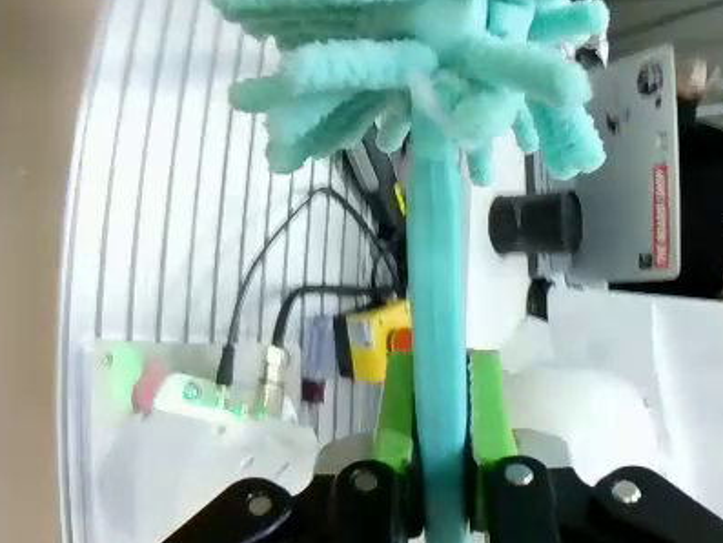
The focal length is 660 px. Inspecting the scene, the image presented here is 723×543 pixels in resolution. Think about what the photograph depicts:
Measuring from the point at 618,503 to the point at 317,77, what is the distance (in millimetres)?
83

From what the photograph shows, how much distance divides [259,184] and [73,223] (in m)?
0.21

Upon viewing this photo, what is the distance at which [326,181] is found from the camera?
719 mm

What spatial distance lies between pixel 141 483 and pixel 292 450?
122mm

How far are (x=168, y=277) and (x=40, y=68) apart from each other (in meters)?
0.27

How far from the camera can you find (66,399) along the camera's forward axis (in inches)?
18.54

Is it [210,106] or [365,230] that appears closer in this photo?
[210,106]

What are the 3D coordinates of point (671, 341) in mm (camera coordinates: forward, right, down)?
(618, 312, 75)

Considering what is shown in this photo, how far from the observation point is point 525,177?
88.1 centimetres

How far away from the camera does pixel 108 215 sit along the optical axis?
50.7 cm

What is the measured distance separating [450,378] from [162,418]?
43.5 cm

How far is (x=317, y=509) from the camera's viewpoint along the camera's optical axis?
4.49 inches

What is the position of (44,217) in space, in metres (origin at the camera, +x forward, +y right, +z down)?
(0.319, -0.167, -0.026)

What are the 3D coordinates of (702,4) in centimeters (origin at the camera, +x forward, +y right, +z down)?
(224.4, 134.5, -106.9)

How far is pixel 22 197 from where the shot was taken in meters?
0.31

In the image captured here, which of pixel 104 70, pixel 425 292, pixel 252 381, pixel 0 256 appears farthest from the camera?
pixel 252 381

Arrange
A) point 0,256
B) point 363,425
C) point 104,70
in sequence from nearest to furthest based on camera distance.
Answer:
point 0,256
point 104,70
point 363,425

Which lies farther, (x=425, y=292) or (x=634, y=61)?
(x=634, y=61)

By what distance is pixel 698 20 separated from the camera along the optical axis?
2.25 meters

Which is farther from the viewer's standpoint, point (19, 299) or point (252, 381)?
point (252, 381)

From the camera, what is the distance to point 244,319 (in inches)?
24.34

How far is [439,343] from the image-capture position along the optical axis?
11.8 cm

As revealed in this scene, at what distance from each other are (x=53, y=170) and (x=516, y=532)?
12.13 inches
